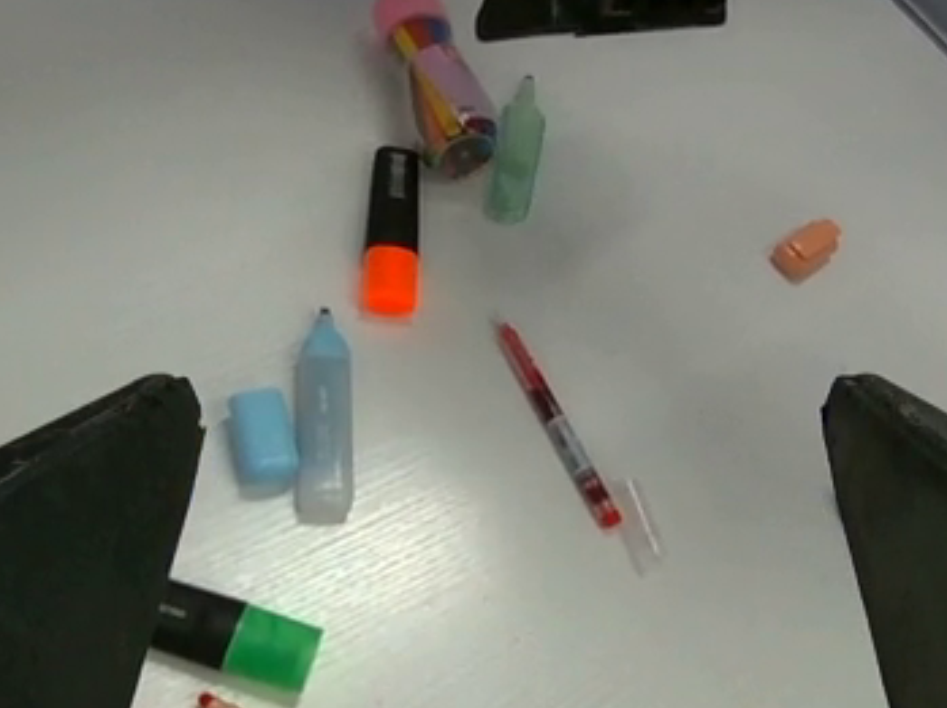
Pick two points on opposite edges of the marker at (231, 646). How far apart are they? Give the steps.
True size ≈ 2.5 cm
Opposite edges: (223, 672), (246, 605)
Apparent size = sqrt((246 - 223)^2 + (672 - 605)^2) = 71 px
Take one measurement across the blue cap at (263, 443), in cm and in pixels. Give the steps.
True size ≈ 4.4 cm
Opposite edges: (255, 392), (272, 493)
Apparent size = sqrt((272 - 255)^2 + (493 - 392)^2) = 102 px
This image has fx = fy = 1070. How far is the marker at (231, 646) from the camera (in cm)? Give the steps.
Depth = focal length * true size / apparent size = 1070 * 2.5 / 71 = 37.7 cm
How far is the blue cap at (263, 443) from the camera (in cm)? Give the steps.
Depth = focal length * true size / apparent size = 1070 * 4.4 / 102 = 46.2 cm
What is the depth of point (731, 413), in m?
0.55
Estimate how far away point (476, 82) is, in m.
0.58
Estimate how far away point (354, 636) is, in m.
0.43
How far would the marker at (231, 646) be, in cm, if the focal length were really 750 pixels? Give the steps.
Depth = focal length * true size / apparent size = 750 * 2.5 / 71 = 26.4 cm
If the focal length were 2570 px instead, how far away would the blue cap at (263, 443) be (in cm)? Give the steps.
Depth = focal length * true size / apparent size = 2570 * 4.4 / 102 = 110.9 cm
